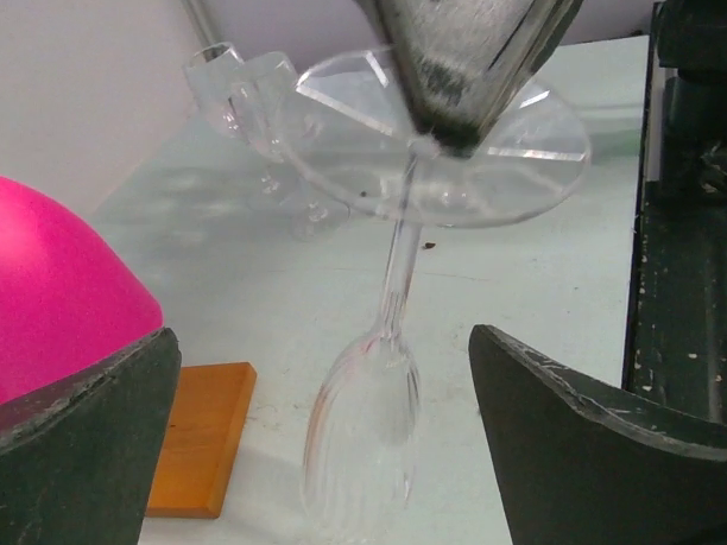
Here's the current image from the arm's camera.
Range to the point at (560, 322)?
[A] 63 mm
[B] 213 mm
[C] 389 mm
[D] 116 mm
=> C
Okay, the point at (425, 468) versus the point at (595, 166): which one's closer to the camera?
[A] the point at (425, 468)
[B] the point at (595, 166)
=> A
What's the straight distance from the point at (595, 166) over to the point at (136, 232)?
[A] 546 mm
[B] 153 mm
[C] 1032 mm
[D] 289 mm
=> A
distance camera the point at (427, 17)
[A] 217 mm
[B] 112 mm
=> B
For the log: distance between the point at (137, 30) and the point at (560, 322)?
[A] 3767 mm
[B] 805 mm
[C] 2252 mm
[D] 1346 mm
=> B
